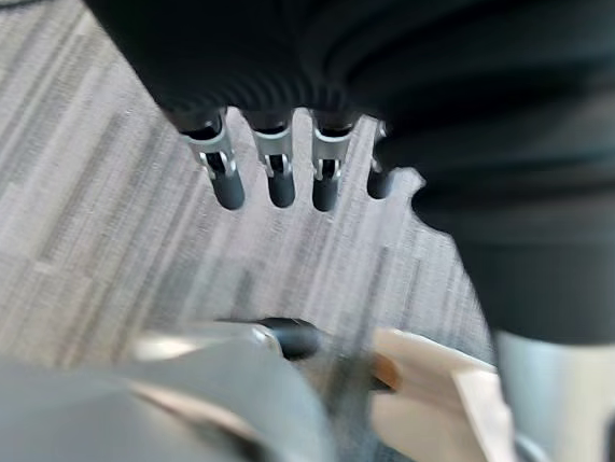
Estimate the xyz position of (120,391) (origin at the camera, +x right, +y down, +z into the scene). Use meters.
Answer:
(-0.090, 0.077, 0.157)

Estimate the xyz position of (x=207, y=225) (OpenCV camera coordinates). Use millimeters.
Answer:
(-169, -9, 553)

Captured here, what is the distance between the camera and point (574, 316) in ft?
0.202

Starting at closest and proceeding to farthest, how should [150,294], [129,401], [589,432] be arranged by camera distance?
[589,432] → [129,401] → [150,294]

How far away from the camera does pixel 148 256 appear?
55.0 cm

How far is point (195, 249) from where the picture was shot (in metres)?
0.547

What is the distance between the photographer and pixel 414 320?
56.2 centimetres

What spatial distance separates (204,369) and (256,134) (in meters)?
0.130

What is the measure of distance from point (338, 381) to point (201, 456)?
44.0 centimetres

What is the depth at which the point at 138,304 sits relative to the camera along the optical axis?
54.3cm

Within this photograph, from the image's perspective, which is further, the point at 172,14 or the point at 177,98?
the point at 177,98

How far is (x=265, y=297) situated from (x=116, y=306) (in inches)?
9.70

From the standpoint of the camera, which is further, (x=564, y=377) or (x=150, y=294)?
(x=150, y=294)

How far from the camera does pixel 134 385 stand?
162mm

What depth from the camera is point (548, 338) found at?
66 mm

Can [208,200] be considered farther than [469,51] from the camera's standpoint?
Yes

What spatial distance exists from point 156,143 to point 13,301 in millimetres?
346

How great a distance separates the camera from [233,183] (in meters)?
0.166

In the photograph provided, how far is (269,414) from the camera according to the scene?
0.524 ft

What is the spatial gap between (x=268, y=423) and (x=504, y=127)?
155 mm

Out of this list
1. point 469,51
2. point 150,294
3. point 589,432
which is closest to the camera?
point 469,51

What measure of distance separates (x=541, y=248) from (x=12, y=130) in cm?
78.9

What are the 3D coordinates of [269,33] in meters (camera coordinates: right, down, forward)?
(-0.007, -0.038, 0.064)
